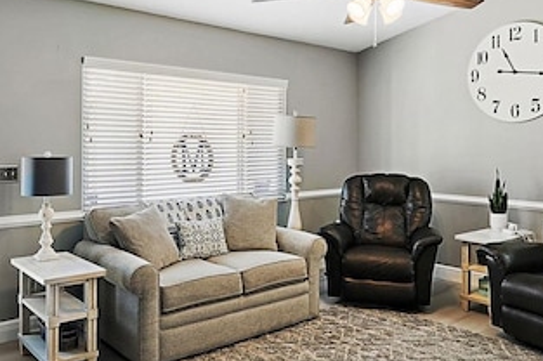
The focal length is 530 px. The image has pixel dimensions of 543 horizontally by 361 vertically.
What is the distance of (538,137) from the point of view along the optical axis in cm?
483

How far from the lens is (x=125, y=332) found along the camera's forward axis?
3.42m

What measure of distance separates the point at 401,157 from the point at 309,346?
2811 mm

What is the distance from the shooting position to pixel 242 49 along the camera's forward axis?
16.9ft

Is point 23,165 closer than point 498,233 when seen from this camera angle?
Yes

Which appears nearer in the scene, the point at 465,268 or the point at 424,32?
the point at 465,268

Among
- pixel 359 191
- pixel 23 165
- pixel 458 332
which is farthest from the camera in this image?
pixel 359 191

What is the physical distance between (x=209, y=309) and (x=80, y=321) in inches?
35.6

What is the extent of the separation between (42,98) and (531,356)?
3817 millimetres

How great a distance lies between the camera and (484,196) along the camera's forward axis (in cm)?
519

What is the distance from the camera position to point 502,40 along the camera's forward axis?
4.94 m

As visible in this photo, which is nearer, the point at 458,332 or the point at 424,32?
the point at 458,332

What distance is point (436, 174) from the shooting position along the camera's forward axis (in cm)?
558

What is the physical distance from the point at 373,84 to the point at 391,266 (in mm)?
2478

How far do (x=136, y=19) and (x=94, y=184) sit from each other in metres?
1.40

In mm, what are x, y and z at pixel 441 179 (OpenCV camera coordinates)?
(1747, -19, 5534)

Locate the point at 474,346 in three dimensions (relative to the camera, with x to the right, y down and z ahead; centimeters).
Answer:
(140, 113, 378)

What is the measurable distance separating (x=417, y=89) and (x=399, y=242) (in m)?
1.77

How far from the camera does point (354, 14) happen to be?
3025 millimetres

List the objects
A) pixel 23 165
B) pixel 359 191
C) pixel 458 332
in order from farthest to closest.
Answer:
pixel 359 191 → pixel 458 332 → pixel 23 165

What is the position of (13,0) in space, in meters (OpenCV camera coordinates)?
(-1.83, -1.27, 3.69)

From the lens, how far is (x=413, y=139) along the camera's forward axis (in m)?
5.75

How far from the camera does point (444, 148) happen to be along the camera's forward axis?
18.0 feet
